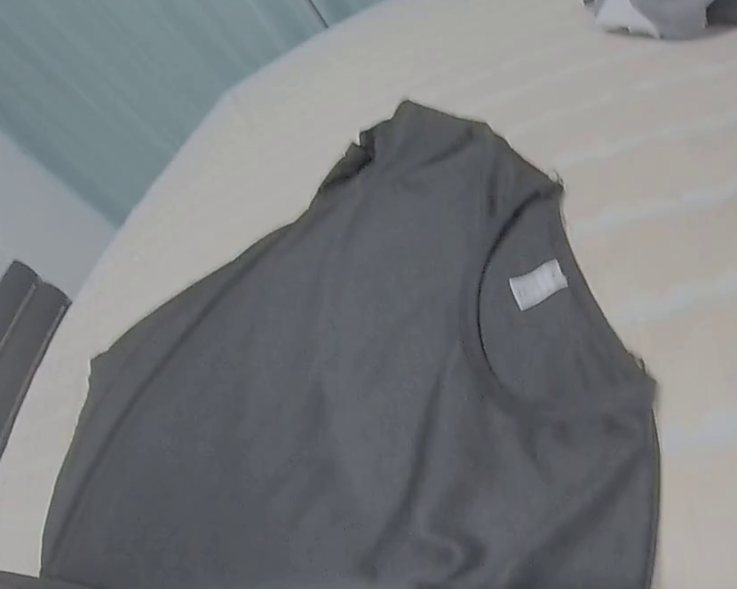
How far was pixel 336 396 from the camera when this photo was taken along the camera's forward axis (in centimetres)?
29.3

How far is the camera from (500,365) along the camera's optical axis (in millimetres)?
237

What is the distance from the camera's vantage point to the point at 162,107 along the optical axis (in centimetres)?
198.8

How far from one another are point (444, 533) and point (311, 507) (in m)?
0.091

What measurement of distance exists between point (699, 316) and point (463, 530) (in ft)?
0.522

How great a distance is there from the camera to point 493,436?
208 mm

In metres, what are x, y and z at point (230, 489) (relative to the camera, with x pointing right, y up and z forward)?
(-0.098, -0.126, 0.294)

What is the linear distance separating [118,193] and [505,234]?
261.7 centimetres

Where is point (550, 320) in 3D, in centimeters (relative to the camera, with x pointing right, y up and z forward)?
(9.8, -1.2, 23.9)

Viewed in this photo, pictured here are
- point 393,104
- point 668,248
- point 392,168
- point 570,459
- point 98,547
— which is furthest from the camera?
point 393,104

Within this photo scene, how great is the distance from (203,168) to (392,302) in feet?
2.545

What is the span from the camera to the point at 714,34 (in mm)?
352

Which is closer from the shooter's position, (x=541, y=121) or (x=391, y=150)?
(x=541, y=121)

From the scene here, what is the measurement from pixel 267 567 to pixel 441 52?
2.162 feet

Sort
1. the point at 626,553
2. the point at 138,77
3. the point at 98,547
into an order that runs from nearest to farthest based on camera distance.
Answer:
the point at 626,553 < the point at 98,547 < the point at 138,77

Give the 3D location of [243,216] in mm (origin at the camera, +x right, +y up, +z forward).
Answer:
(-160, 101, 610)

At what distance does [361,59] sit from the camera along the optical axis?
0.842m

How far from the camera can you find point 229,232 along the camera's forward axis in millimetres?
603

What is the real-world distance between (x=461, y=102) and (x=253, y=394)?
0.360m

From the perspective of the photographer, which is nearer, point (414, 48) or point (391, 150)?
point (391, 150)

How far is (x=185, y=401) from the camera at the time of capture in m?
0.405

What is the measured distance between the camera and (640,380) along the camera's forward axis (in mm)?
185
